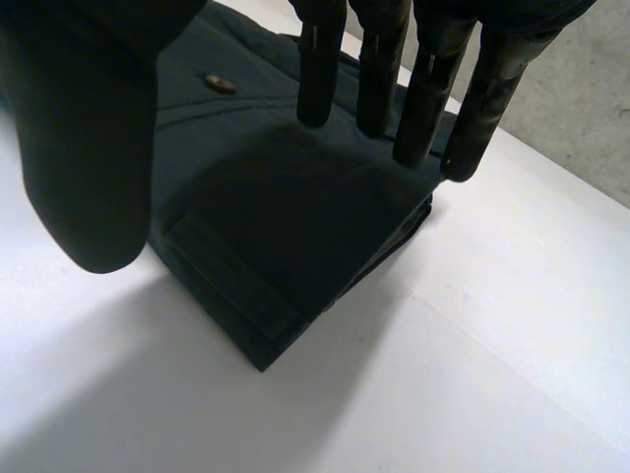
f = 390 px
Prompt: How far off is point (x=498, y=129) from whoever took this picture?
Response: Roughly 24.8in.

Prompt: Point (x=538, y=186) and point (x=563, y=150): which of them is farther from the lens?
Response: Point (x=563, y=150) is deeper.

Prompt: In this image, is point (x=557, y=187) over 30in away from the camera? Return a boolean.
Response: False

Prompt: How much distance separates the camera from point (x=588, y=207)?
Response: I'd say 21.3in.

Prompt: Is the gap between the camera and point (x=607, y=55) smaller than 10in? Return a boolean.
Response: False

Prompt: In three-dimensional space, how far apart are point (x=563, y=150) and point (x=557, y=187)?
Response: Roughly 4.2in in a straight line.

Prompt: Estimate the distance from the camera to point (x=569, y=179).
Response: 22.9in from the camera.

